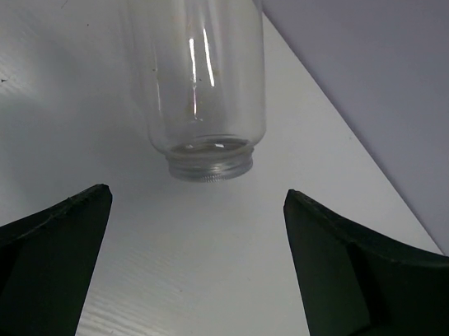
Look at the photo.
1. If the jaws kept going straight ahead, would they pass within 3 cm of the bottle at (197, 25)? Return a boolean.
True
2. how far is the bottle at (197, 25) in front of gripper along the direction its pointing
About 5.0 in.
